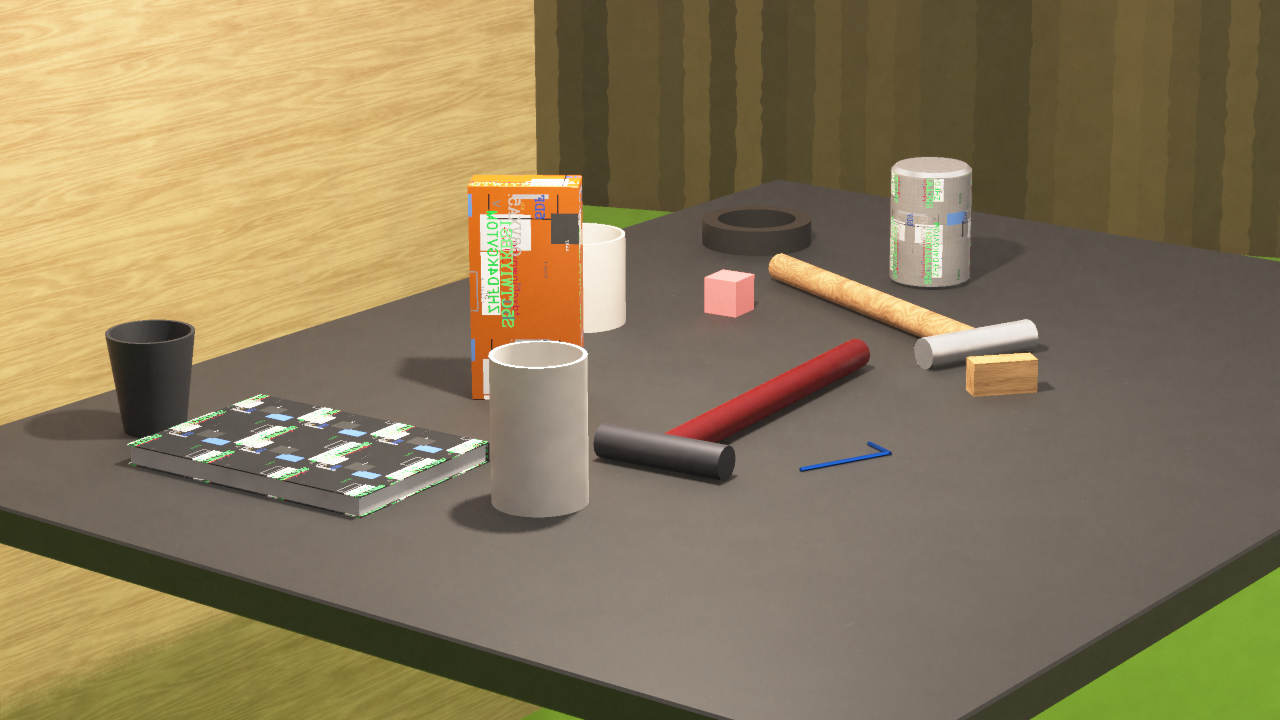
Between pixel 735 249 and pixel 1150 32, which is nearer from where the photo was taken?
pixel 735 249

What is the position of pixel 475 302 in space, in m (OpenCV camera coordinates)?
(-0.133, -0.046, 2.499)

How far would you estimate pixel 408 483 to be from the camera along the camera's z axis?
2.290m

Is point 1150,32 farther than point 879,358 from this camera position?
Yes

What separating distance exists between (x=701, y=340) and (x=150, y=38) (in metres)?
0.674

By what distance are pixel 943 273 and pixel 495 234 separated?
20.85 inches

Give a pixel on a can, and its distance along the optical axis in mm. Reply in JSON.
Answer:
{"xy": [930, 223], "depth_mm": 2821}

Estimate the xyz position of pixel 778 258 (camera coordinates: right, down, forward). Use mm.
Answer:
(128, -94, 2863)

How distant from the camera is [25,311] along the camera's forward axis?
9.584 ft

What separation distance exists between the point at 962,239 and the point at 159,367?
0.804 meters

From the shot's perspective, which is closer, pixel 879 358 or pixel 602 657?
pixel 602 657

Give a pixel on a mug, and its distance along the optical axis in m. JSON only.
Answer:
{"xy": [539, 428], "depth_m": 2.225}

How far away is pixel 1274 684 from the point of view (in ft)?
12.247

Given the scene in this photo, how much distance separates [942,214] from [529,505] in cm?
71.8

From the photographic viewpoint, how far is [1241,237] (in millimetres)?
5703

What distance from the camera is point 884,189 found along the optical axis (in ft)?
19.378

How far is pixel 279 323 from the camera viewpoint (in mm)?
3202

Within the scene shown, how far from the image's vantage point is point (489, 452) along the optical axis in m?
2.366

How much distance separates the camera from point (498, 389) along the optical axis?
2.231 meters
